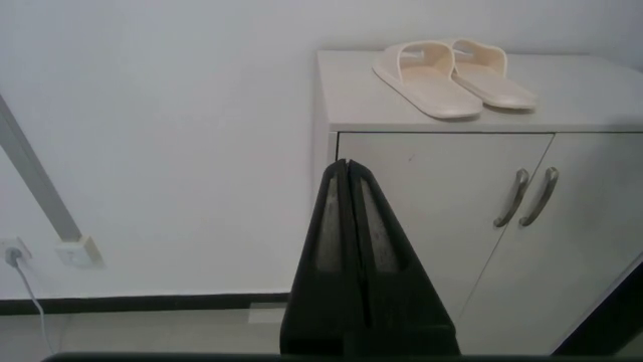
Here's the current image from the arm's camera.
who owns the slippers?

The photo can't tell me who owns them.

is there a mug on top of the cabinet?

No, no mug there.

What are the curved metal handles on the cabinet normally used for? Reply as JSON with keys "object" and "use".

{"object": "cabinet handles", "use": "pulling the cabinet doors open and closed"}

Guess how far the cream slippers at pixel x=453, y=74 is from the lens.

15.5 in.

